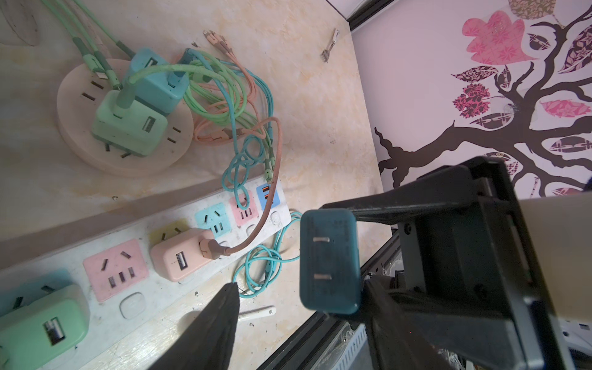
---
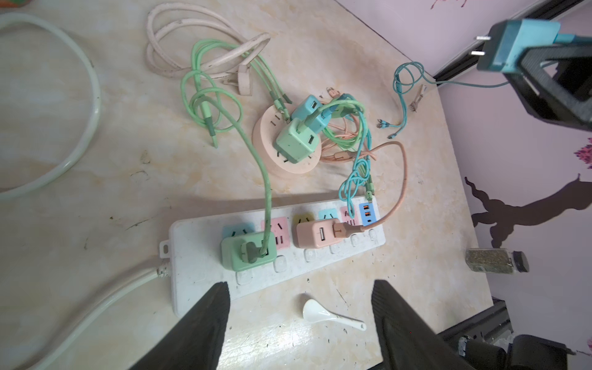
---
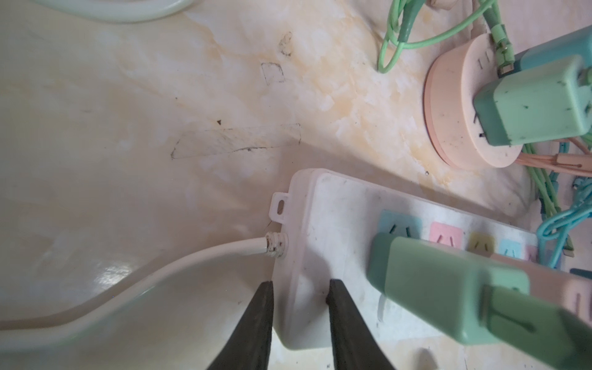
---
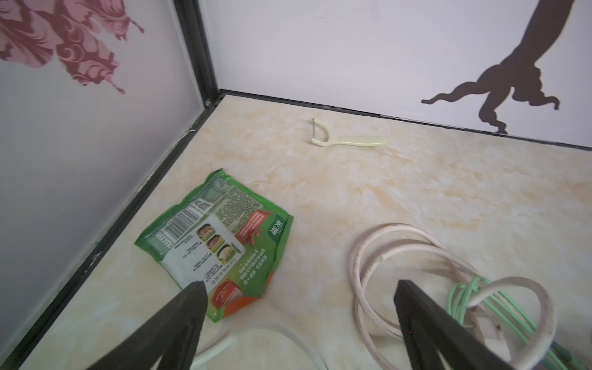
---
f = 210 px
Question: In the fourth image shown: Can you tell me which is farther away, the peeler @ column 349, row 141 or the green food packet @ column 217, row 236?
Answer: The peeler.

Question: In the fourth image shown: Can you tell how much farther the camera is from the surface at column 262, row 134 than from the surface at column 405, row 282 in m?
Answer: by 0.275 m

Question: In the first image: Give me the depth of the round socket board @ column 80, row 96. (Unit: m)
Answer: It's about 0.169 m away.

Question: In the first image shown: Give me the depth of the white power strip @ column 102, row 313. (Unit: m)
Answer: The camera is 0.156 m from the white power strip @ column 102, row 313.

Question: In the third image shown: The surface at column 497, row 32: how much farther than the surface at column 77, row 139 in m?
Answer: Approximately 0.071 m.

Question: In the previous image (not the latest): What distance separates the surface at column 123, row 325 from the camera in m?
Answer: Estimated at 0.090 m.

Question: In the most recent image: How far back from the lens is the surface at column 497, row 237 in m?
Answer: 0.267 m, roughly.

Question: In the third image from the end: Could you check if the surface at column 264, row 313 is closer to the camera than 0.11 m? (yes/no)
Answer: No.

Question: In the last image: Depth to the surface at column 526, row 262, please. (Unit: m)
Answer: Somewhere near 0.248 m.

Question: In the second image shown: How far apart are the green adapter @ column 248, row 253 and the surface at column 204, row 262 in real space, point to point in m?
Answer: approx 0.069 m

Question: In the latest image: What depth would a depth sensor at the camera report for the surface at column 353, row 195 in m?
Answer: 0.294 m.

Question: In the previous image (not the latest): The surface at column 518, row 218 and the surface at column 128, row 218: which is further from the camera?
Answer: The surface at column 518, row 218 is the more distant one.

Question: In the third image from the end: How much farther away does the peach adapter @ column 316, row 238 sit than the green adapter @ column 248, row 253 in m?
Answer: Approximately 0.063 m.

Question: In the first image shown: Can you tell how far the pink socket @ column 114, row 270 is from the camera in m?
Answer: Approximately 0.165 m.

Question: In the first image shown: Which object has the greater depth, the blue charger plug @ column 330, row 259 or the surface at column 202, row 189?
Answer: The surface at column 202, row 189, by depth.

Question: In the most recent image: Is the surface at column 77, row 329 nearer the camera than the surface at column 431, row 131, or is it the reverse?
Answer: I'd say the surface at column 77, row 329.

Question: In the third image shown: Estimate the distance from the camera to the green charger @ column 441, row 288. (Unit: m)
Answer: The depth is 0.073 m.

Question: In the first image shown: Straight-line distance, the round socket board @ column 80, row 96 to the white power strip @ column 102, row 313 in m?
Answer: Estimated: 0.161 m.

